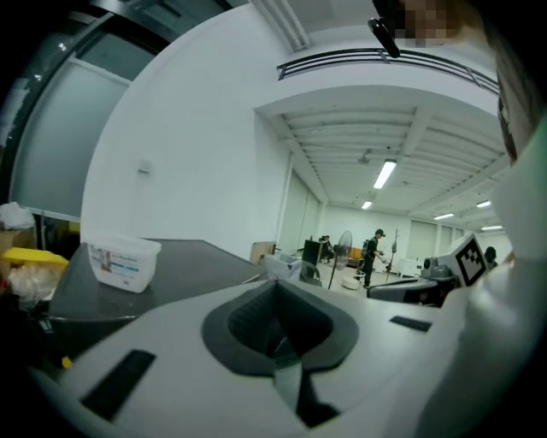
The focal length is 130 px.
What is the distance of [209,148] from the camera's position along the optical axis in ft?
3.288

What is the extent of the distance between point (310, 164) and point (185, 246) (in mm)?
3123

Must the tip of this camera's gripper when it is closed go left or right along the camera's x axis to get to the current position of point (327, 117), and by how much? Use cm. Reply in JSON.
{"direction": "right", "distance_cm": 74.6}

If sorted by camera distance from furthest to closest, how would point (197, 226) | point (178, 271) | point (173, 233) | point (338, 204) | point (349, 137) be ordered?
point (338, 204) > point (349, 137) > point (197, 226) > point (173, 233) > point (178, 271)

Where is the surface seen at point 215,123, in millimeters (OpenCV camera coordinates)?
(-543, -881, 980)

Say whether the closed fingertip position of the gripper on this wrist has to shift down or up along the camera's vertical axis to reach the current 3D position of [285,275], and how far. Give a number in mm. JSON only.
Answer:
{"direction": "down", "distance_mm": 700}

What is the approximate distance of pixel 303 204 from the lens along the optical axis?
3572 millimetres

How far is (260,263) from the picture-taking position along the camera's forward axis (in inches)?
72.02

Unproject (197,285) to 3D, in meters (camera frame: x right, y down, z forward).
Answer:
(-0.188, 0.164, 0.266)

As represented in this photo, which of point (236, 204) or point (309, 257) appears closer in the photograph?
point (236, 204)

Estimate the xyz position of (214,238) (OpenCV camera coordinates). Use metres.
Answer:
(-0.600, 0.201, 1.212)

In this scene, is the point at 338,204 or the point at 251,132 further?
the point at 338,204

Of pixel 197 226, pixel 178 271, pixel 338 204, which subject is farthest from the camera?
pixel 338 204

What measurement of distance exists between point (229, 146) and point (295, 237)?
8.950ft

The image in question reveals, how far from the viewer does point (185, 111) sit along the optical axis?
2.380 feet

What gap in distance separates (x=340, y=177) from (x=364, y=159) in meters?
1.657

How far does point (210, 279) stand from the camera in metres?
0.314

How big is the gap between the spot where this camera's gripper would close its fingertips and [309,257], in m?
3.000

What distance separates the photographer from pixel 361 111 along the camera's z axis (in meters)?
1.151

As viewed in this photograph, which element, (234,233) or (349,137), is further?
(349,137)

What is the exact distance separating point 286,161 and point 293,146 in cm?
33.8

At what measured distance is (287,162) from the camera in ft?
7.385

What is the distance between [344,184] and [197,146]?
12.743 ft

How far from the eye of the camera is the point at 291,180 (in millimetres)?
2764

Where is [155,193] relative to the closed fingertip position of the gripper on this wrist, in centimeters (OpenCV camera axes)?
(-85.2, -22.8, 61.2)

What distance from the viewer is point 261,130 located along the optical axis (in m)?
1.513

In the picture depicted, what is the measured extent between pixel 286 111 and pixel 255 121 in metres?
0.403
